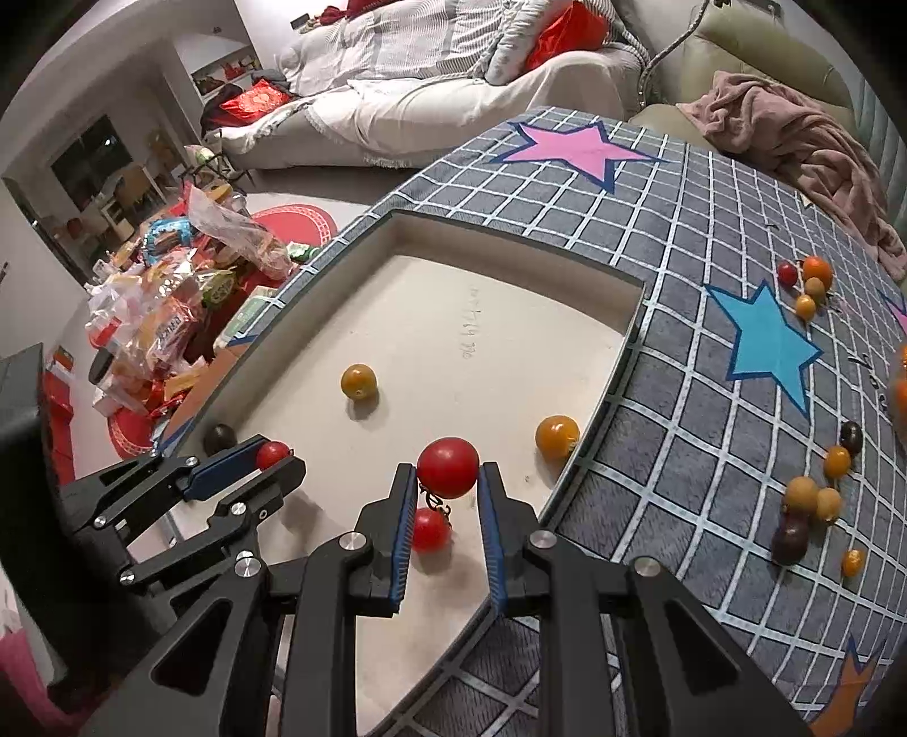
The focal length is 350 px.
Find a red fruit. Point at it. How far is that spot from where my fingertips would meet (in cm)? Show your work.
Where the fingertips would meet: at (448, 483), depth ≈ 12.9 cm
Red fruit: at (448, 461), depth ≈ 11.3 cm
Ahead = object depth - fingertip depth = 11.3 - 12.9 = -1.6 cm
Right of the fingertips ≈ 0.0 cm
Down from the fingertips ≈ -1.2 cm
Total distance = sqrt(ahead^2 + right^2 + down^2) = sqrt((-1.6)^2 + 0.0^2 + (-1.2)^2) = 2.0 cm
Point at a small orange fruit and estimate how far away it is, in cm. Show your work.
Location: (555, 433)
Edge pixels: (557, 415), (557, 461)
Span in pixels = 461 - 415 = 46 px
Real span ≈ 2.2 cm
Depth = focal length * real span / span in pixels = 350 * 2.2 / 46 = 16.7 cm
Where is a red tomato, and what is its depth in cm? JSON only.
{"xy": [272, 451], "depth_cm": 16.1}
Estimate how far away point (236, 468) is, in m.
0.155
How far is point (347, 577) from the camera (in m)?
0.066
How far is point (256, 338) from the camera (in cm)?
21.5
